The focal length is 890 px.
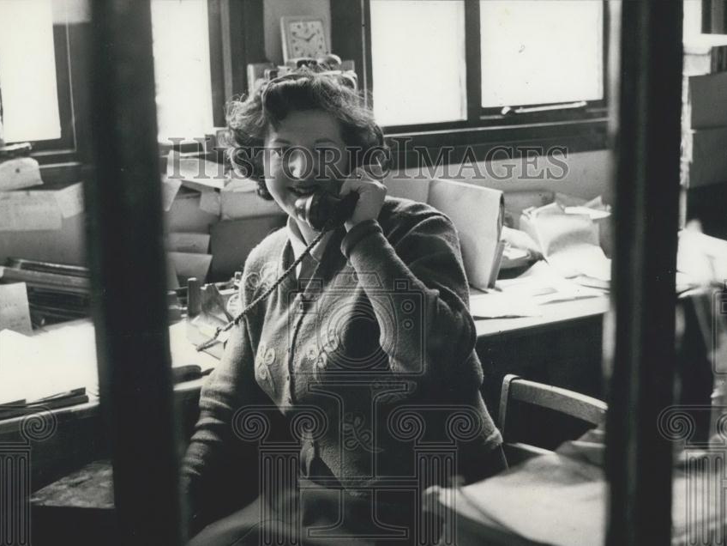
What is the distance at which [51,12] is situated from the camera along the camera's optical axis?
7.65ft

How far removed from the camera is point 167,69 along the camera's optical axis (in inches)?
97.4

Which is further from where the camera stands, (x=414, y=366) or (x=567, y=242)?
(x=567, y=242)

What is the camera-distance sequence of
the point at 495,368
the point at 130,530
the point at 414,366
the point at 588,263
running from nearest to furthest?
the point at 130,530 < the point at 414,366 < the point at 495,368 < the point at 588,263

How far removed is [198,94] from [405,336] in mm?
1252

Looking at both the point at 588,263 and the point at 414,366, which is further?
the point at 588,263

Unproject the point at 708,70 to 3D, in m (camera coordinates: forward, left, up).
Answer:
(2.67, -1.03, 0.60)

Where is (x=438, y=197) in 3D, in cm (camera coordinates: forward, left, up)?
(251, -21, 21)

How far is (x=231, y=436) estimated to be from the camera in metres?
1.75

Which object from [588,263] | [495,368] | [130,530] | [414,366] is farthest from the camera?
[588,263]

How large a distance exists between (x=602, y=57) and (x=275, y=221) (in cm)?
137

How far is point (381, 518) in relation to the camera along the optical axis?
1.60 m

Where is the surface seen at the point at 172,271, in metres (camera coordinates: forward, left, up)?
(2.37, 0.51, 0.00)

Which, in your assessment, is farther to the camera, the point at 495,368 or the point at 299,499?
the point at 495,368

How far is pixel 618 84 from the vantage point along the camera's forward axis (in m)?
0.56

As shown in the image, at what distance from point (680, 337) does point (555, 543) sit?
1.37 metres

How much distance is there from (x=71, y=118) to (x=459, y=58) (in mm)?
1241

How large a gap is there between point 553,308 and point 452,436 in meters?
0.65

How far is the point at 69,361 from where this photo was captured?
72.0 inches

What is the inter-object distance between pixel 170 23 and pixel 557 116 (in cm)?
132

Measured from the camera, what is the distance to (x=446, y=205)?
8.10 feet

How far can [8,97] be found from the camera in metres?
2.25

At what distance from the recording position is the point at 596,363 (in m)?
2.24
